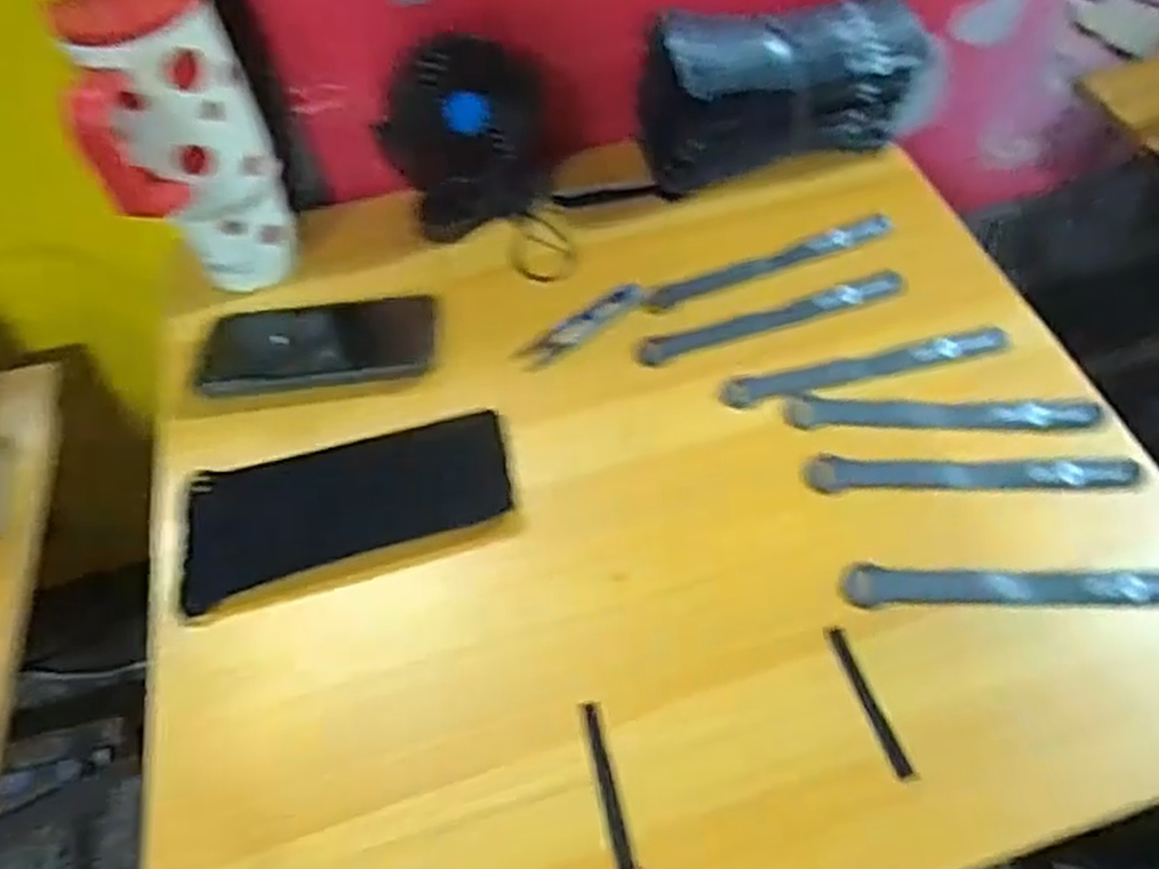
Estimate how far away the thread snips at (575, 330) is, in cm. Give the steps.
Edge pixels: (526, 361), (644, 287)
True size ~ 9.8 cm
Size in the image = sqrt((644 - 526)**2 + (361 - 287)**2) = 139 px
Focal length ~ 900 px
Depth = focal length * true size / size in the image = 900 * 9.8 / 139 = 63.5 cm
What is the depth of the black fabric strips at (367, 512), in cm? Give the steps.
Edge pixels: (184, 549), (504, 445)
True size ~ 20.5 cm
Size in the image = sqrt((504 - 184)**2 + (549 - 445)**2) = 336 px
Depth = focal length * true size / size in the image = 900 * 20.5 / 336 = 54.9 cm
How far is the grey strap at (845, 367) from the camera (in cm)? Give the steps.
Edge pixels: (718, 398), (1008, 336)
True size ~ 20.1 cm
Size in the image = sqrt((1008 - 718)**2 + (398 - 336)**2) = 297 px
Depth = focal length * true size / size in the image = 900 * 20.1 / 297 = 60.9 cm
